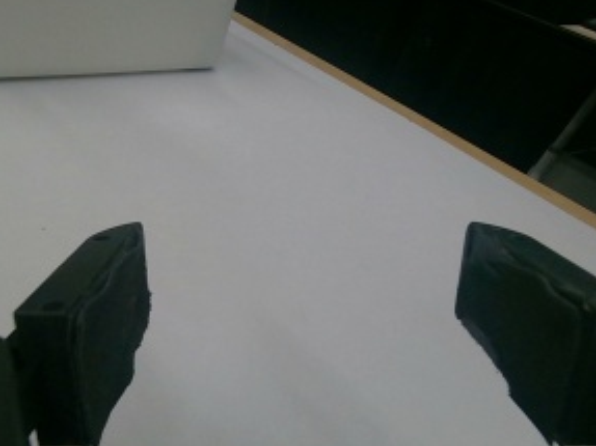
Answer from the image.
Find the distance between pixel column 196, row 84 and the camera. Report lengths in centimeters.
Depth: 39.9 centimeters.
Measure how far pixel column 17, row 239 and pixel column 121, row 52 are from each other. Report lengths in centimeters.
Looks like 21.0 centimeters.
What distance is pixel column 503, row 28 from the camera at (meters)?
That's 1.073 meters.
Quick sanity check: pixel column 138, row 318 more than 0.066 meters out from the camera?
yes
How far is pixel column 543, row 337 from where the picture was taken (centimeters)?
Roughly 7.9 centimeters from the viewpoint.
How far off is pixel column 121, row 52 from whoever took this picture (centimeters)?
The camera is 35.0 centimeters from pixel column 121, row 52.
